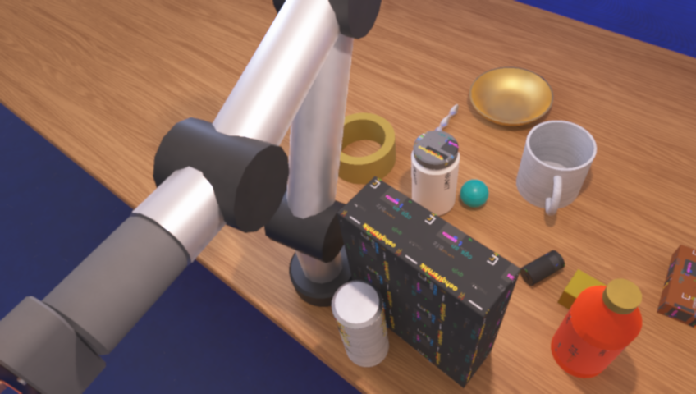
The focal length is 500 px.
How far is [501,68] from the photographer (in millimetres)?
836

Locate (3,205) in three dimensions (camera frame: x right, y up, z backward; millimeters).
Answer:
(-1184, -30, -1733)

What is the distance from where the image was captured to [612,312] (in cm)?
47.1

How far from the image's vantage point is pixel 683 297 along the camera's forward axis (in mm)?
586

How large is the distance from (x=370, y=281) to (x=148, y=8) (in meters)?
0.89

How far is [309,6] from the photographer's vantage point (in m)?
0.41

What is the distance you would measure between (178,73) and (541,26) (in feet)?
2.27

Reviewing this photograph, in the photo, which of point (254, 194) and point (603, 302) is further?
point (603, 302)

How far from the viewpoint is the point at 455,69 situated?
893 millimetres

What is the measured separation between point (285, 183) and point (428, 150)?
283 millimetres

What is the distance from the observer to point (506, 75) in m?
0.84

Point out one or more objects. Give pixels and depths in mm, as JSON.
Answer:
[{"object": "battery", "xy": [542, 268], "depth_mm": 630}, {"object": "ball", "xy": [474, 193], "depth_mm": 693}, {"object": "can", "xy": [361, 322], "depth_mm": 501}, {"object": "mug", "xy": [556, 153], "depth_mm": 731}]

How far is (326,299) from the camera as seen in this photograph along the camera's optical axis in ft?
2.08

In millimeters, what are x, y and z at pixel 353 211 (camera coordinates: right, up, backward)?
(5, -14, -481)

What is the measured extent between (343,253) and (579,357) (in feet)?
0.98

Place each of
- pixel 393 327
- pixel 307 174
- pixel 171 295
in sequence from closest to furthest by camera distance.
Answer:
pixel 307 174, pixel 393 327, pixel 171 295

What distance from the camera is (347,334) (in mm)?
524

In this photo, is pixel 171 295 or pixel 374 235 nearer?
pixel 374 235
